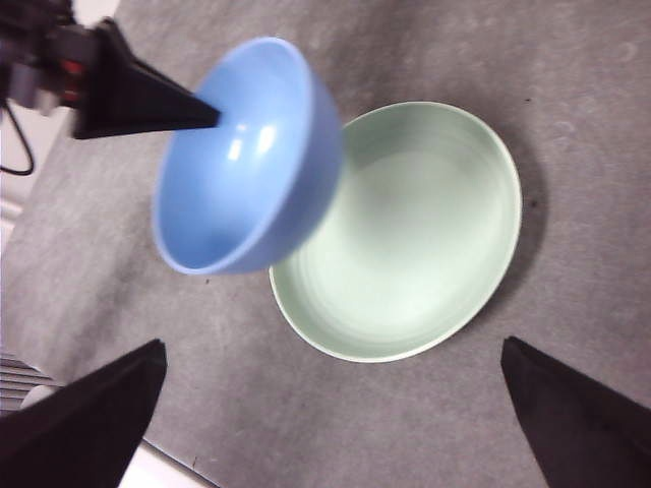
Check the distance from my fingertips to the green plate at (410, 249).
[A] 22 centimeters
[B] 14 centimeters
[C] 5 centimeters
[D] 9 centimeters
Answer: A
Do you know how far the fingertips are from the blue bowl at (245, 190)?
[A] 23 centimeters
[B] 49 centimeters
Answer: A
